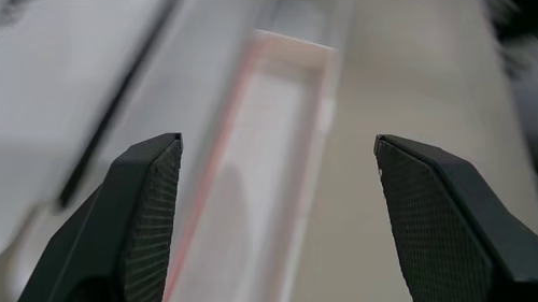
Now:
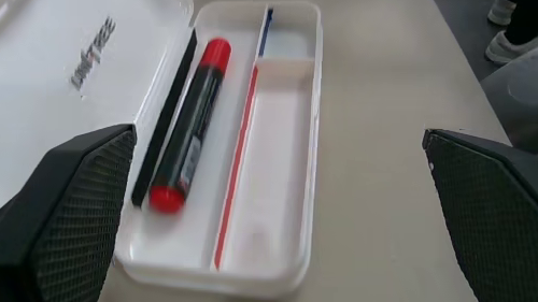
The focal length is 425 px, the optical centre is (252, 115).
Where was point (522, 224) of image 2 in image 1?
on the gripper
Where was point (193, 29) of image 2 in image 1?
out of view
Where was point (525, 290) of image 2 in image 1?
on the gripper
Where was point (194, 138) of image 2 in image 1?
moved
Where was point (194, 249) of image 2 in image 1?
hidden
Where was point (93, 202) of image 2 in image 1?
on the gripper
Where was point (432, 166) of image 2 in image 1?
on the gripper
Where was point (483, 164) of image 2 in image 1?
on the gripper
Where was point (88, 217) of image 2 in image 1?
on the gripper
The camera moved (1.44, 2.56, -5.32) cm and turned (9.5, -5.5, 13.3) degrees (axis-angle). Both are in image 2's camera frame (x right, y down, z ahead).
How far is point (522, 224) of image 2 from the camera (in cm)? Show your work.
Match in image 1: it moves with the camera, so can't triangulate
Depth ~ 6.6 cm
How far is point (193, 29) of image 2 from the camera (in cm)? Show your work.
Match in image 1: out of view, so can't triangulate
Depth ~ 26.0 cm
